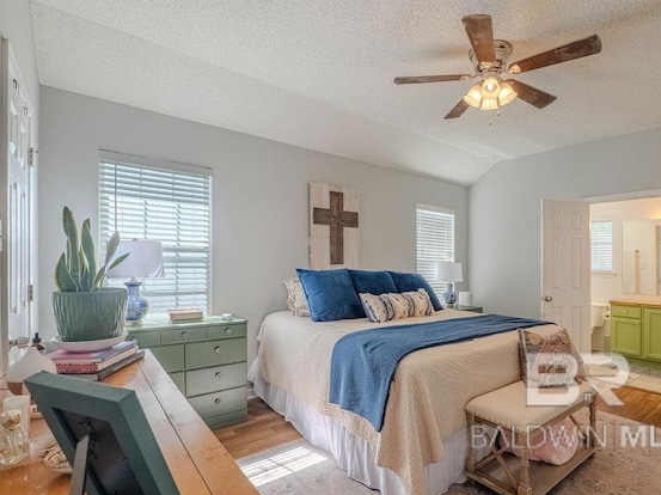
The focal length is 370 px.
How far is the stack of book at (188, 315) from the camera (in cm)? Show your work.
Endpoints: (168, 316), (204, 316)
True span ≈ 28.0 cm
Apparent span = 204 − 168 = 36 px
Depth = focal length × true span ÷ apparent span = 370 × 28.0 ÷ 36 = 287.8 cm
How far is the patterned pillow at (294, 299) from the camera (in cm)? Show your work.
Endpoints: (291, 277), (300, 316)
True span ≈ 37.6 cm
Apparent span = √((300 − 291)² + (316 − 277)²) = 40 px
Depth = focal length × true span ÷ apparent span = 370 × 37.6 ÷ 40 = 347.8 cm
